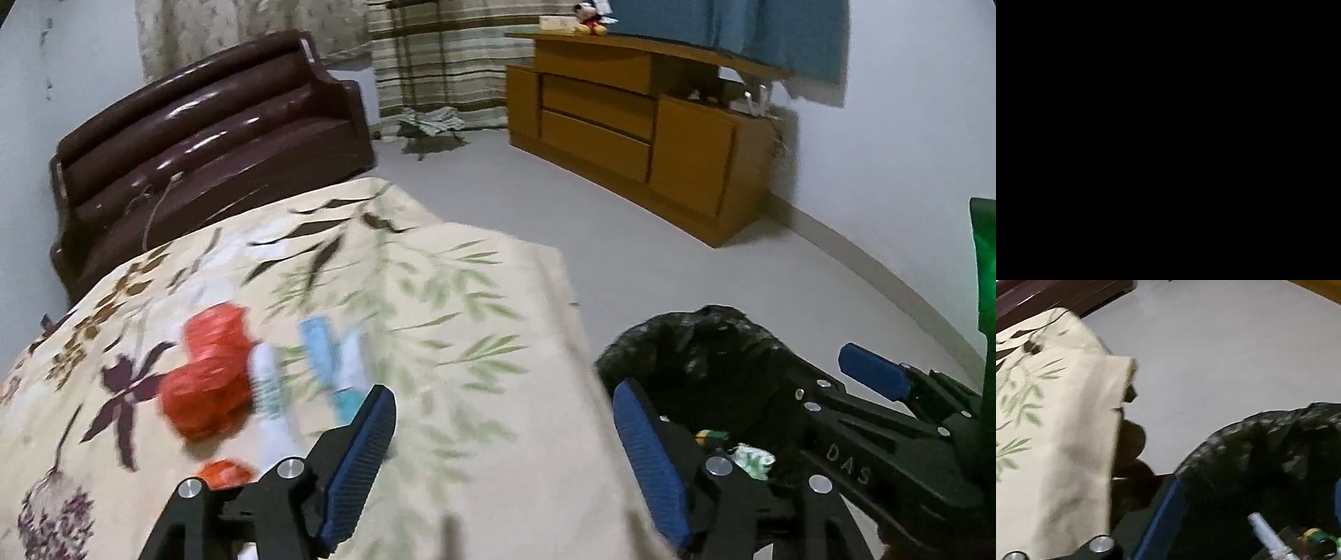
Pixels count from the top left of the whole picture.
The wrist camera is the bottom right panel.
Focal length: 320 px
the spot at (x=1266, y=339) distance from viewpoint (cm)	124.4
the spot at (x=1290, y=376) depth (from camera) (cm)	104.5
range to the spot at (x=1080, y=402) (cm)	25.0
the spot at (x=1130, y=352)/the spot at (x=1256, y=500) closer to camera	spot at (x=1256, y=500)
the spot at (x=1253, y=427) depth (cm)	31.6
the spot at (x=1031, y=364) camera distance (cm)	31.4
